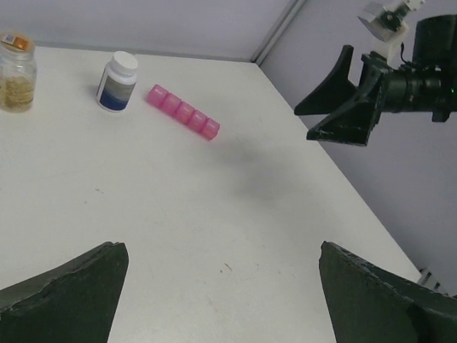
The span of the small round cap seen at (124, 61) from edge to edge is 1.5 inches.
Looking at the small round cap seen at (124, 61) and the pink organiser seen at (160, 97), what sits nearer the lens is the small round cap.
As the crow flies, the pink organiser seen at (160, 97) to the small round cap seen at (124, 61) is 4.5 inches.
